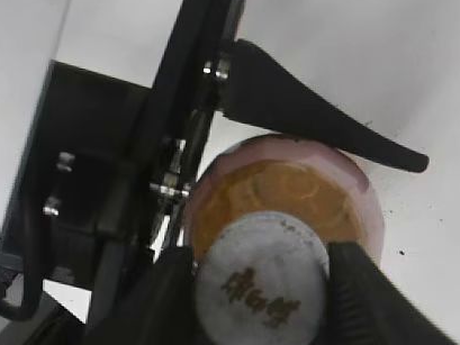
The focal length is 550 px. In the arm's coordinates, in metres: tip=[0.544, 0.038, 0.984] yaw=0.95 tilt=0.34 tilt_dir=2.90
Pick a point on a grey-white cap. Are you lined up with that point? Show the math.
Grey-white cap: at (262, 284)
Spot straight below the gripper: (262, 287)
Error right in the picture: about 0.001 m
Error up in the picture: about 0.003 m
Picture right, in the arm's axes = (cos(yaw), sin(yaw)) = (cos(0.95), sin(0.95)) = (0.582, 0.813)
Picture up, in the arm's axes = (-sin(yaw), cos(yaw)) = (-0.813, 0.582)
Move = error right * picture right + error up * picture up = 0.001 * (0.582, 0.813) + 0.003 * (-0.813, 0.582) = (-0.002, 0.003) m
New position = tip + move = (0.544, 0.038) + (-0.002, 0.003) = (0.542, 0.041) m
Length of the move = sqrt((-0.002)^2 + 0.003^2) = 0.004 m
Lined up (within 0.02 m)? 0.004 < 0.02, so yes
